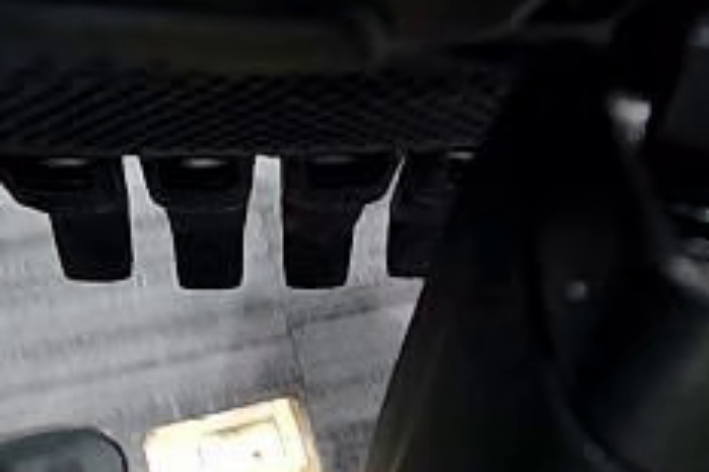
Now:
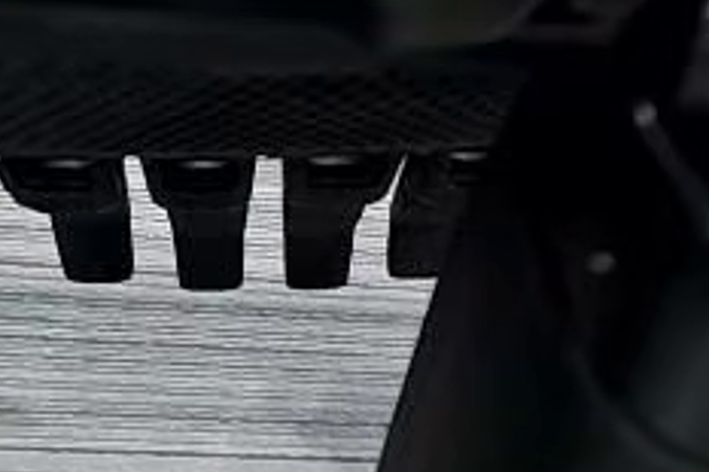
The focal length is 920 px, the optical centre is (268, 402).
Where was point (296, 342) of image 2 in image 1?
hidden
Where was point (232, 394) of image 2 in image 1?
[58, 322]
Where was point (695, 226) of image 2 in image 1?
on the gripper
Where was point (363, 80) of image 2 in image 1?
on the gripper
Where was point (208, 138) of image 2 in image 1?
on the gripper
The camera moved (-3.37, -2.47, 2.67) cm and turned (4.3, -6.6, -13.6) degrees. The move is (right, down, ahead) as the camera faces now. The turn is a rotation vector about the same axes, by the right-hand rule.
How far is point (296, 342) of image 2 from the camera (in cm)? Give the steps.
Same point in image 1: hidden, so can't triangulate
Depth ≈ 60.0 cm
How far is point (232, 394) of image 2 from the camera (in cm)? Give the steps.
Same point in image 1: (58, 322)
Lens distortion: small
Without the rotation = (58, 322) rotated by (-4.3, 6.6, 13.6) degrees = (183, 358)
Shift in x = 183 - 232 = -49 px
Pixels from centre = 183 - 268 = -85 px
Depth = (focal length · move right - pixels from centre · move ahead) / shift = (920 · (-3.37) - (-85) · 2.67) / (-49) = (-3100.4 - (-226.95)) / (-49) = -2873.45 / (-49) = 58.6 cm
